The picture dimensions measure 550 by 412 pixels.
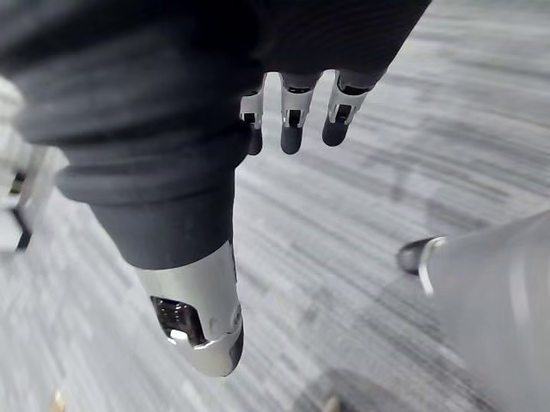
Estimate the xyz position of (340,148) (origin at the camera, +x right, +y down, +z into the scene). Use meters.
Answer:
(0.171, -0.158, 0.611)

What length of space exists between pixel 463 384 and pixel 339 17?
23.92 inches

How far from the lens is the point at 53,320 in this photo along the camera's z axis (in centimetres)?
105.2

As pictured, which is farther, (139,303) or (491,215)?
(139,303)

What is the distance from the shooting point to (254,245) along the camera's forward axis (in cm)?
67.6

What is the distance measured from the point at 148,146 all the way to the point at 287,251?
596mm

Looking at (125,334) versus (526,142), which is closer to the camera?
(526,142)

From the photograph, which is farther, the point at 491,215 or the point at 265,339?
the point at 265,339

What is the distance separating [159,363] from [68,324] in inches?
20.37

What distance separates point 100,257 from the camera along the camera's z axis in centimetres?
96.6

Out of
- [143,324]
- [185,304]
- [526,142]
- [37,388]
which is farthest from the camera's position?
[37,388]

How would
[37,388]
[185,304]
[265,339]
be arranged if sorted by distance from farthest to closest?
[37,388], [265,339], [185,304]

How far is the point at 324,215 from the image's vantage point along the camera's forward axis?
60.3 centimetres

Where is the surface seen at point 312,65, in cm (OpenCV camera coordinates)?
(1.2, -4.2, 7.3)

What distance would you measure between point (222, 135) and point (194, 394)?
32.18 inches

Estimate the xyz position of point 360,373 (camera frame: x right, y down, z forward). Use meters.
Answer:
(0.185, 0.317, 0.519)

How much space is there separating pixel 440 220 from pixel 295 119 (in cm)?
47.1

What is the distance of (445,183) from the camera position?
20.03 inches

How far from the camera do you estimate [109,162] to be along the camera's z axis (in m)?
0.049

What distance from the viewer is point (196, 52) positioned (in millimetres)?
43

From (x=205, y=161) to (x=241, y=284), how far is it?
653mm

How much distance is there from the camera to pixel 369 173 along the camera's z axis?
57.2cm

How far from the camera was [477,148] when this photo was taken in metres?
0.495
